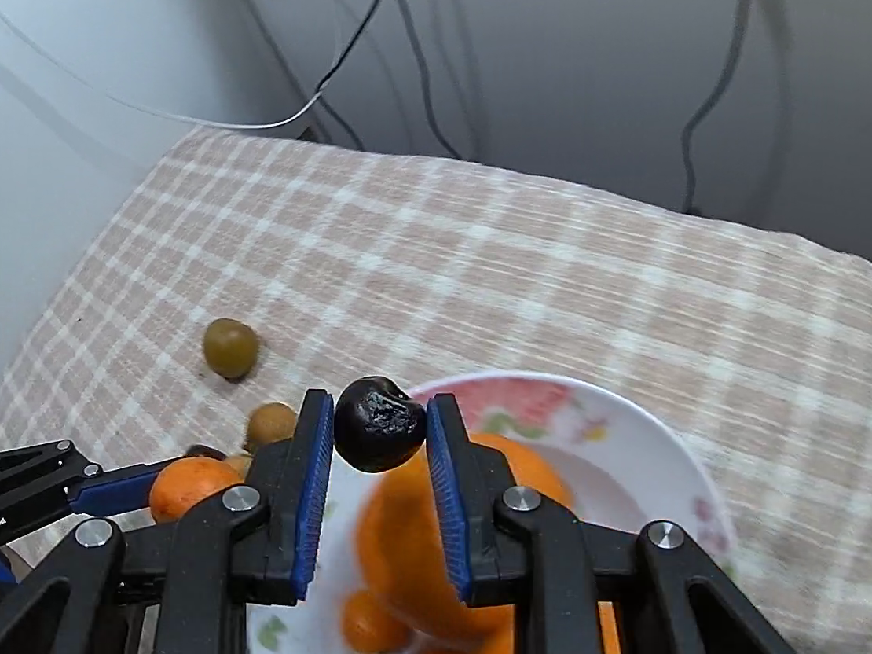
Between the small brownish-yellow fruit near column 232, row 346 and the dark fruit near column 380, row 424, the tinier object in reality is the dark fruit.
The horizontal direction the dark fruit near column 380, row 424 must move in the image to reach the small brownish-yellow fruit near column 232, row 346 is left.
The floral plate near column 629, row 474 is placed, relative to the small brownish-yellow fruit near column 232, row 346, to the right in this shot.
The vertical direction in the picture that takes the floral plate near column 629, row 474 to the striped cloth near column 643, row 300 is up.
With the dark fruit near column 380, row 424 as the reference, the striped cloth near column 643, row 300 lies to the right in the picture.
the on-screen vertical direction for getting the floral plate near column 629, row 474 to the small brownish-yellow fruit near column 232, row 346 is up
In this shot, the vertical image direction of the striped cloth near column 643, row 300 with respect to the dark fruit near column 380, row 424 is up.
